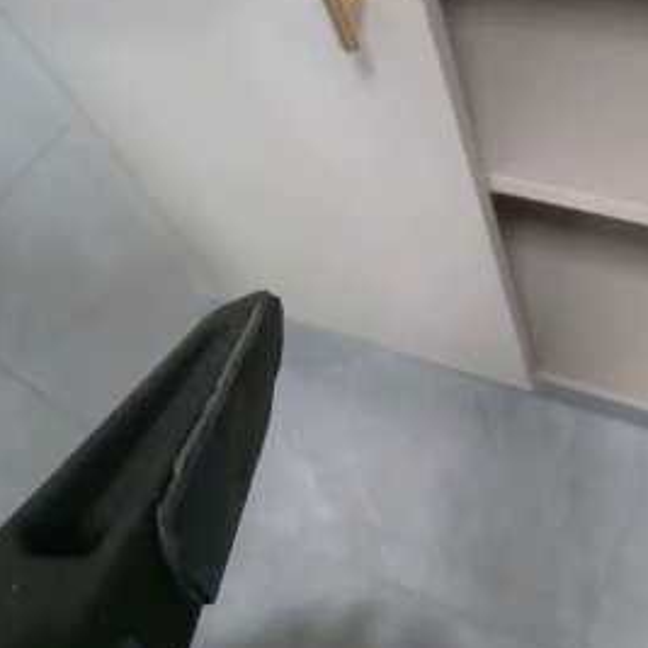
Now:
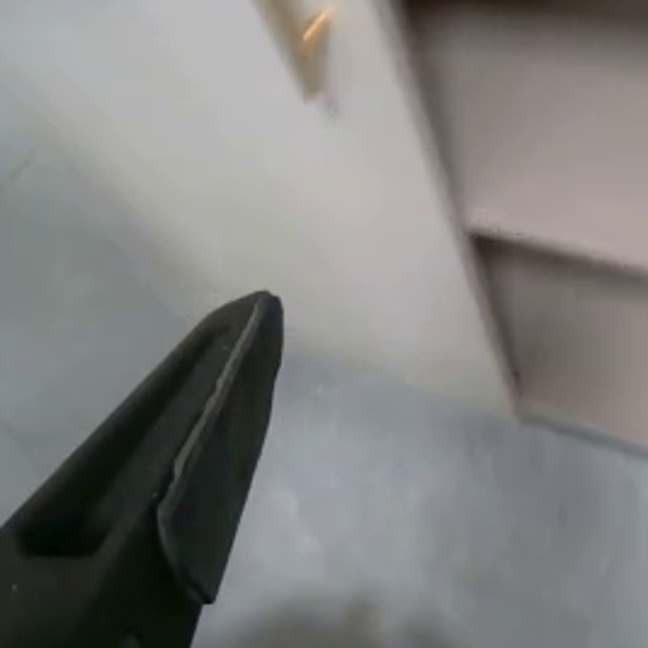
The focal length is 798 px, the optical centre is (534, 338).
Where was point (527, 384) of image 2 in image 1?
[542, 358]
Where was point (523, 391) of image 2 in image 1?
[537, 364]
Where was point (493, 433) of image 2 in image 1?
[507, 408]
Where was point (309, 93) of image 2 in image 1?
[345, 48]
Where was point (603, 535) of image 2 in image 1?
[615, 504]
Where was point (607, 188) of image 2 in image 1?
[624, 152]
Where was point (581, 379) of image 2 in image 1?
[594, 351]
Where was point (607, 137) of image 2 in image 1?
[623, 105]
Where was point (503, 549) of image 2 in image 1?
[518, 519]
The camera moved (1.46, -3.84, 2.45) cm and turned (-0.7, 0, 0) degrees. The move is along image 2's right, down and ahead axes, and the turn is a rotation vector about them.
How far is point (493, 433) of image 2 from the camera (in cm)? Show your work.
In image 1: (507, 408)
Lens distortion: small
Without the rotation = (507, 408) rotated by (0.7, 0, 0) degrees = (507, 398)
Shift in y = 398 - 433 = -35 px
Pixels from centre = 398 - 338 = 60 px
Depth = (focal length * move down - pixels from centre * move ahead) / shift = (798 * (-3.84) - 60 * 2.45) / (-35) = (-3064.32 - 147) / (-35) = -3211.32 / (-35) = 91.8 cm
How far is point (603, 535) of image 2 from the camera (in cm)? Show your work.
In image 1: (615, 504)
Lens distortion: small
Without the rotation = (615, 504) rotated by (0.7, 0, 0) degrees = (615, 494)
Shift in y = 494 - 535 = -41 px
Pixels from centre = 494 - 338 = 156 px
Depth = (focal length * move down - pixels from centre * move ahead) / shift = (798 * (-3.84) - 156 * 2.45) / (-41) = (-3064.32 - 382.2) / (-41) = -3446.52 / (-41) = 84.1 cm
